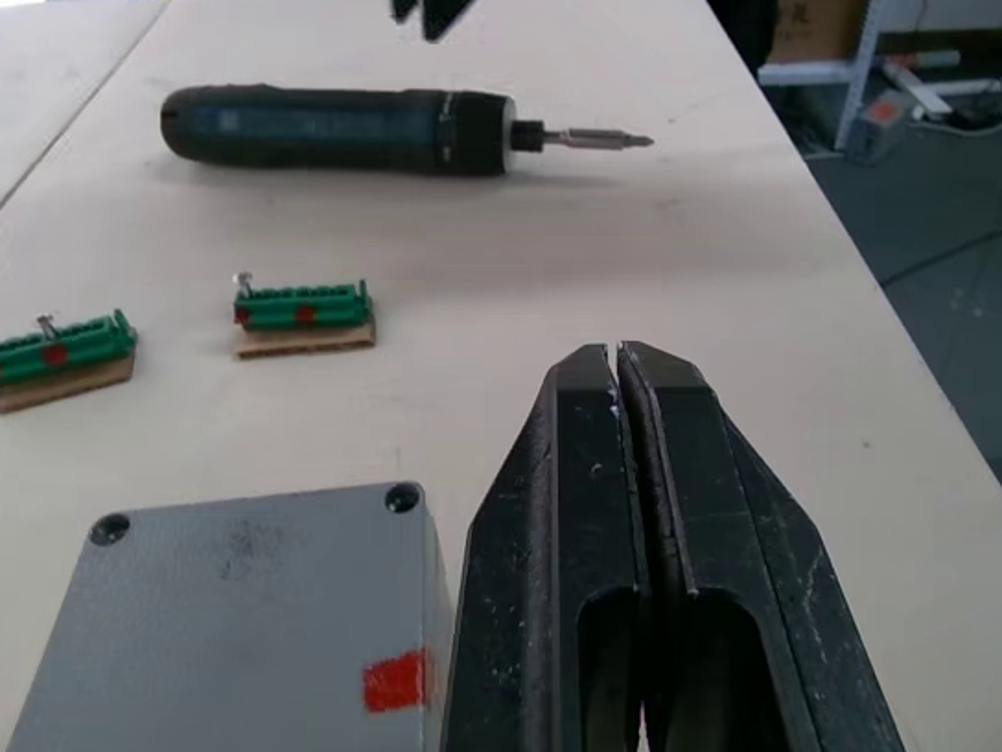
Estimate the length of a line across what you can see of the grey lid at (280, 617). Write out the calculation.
True size ≈ 7.3 cm
Edge pixels: (58, 617), (431, 617)
Size in the image = 431 − 58 = 373 px
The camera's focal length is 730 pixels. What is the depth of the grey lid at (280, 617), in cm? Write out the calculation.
Distance = focal length × true size ÷ size in the image = 730 × 7.3 ÷ 373 = 14.3 cm
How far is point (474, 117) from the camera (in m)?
0.331
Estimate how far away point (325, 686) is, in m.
0.128
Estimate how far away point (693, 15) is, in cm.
51.6
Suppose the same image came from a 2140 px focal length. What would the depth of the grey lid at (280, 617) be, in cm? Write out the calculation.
Distance = focal length × true size ÷ size in the image = 2140 × 7.3 ÷ 373 = 41.9 cm
